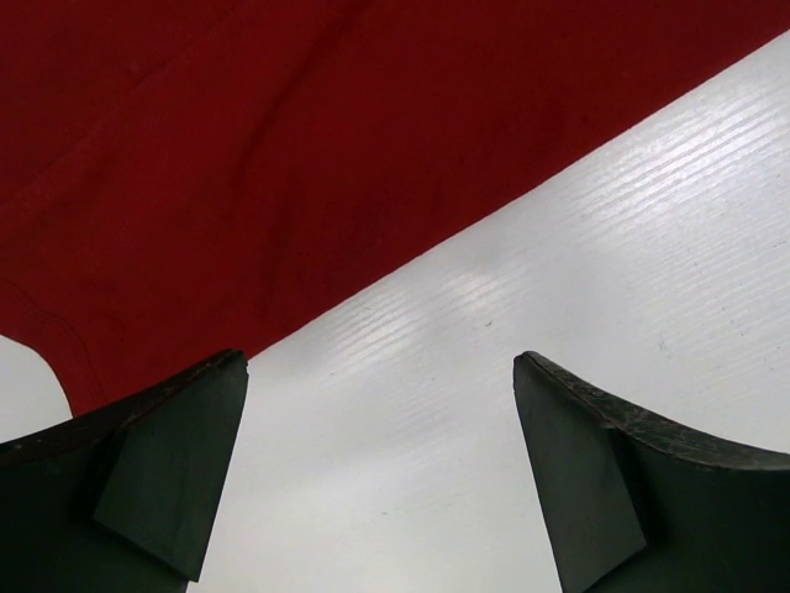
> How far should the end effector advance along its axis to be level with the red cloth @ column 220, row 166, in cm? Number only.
8.3
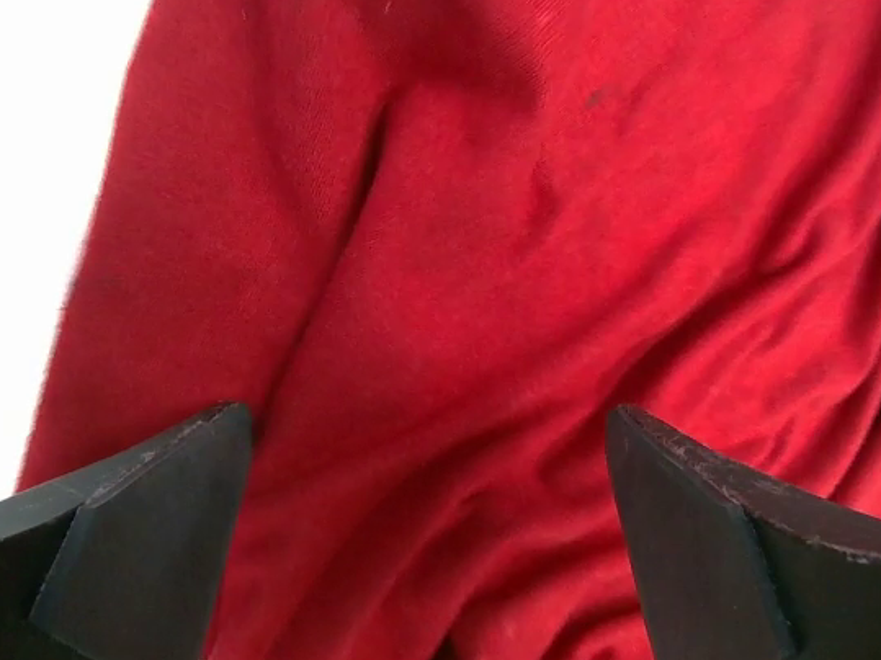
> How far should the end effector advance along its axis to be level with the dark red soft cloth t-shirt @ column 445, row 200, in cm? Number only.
3.7
